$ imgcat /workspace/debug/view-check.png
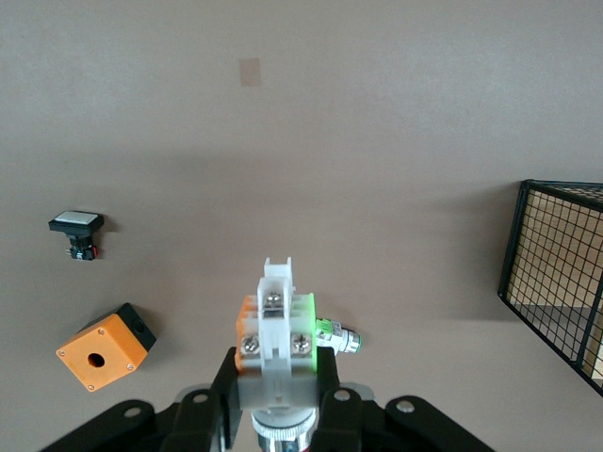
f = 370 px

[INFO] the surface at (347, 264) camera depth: 18.7 inches.
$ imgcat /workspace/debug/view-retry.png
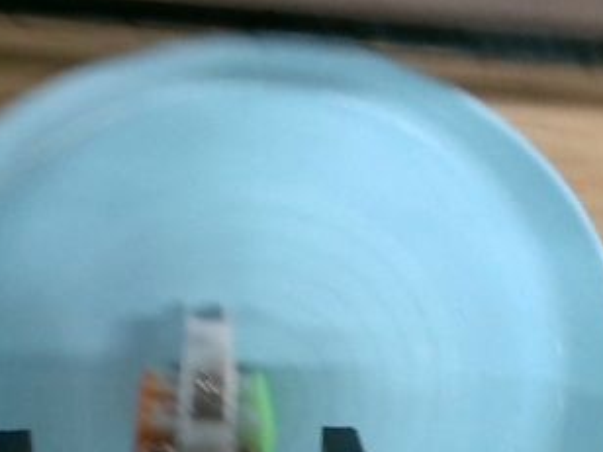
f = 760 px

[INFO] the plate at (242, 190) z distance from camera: 7.1 inches.
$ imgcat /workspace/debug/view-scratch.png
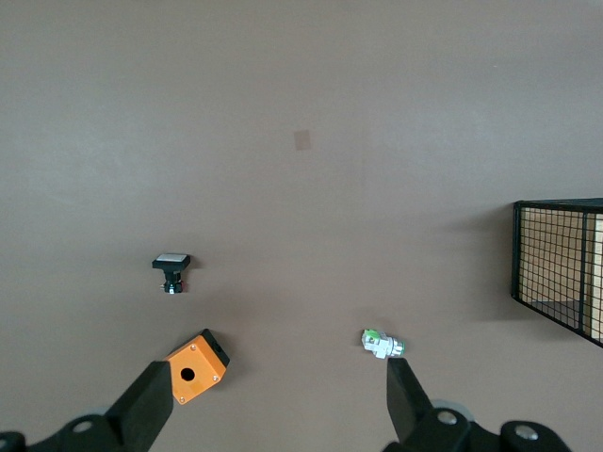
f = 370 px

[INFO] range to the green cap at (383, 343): 22.1 inches.
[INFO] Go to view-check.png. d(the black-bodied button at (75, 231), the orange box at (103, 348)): 5.8 inches.
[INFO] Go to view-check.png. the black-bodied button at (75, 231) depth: 17.2 inches.
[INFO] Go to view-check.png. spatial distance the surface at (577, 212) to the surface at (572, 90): 6.0 inches.
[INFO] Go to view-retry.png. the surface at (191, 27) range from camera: 6.4 inches.
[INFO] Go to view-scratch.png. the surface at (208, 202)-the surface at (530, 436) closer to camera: The surface at (530, 436).
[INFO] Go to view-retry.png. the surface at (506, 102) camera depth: 7.3 inches.
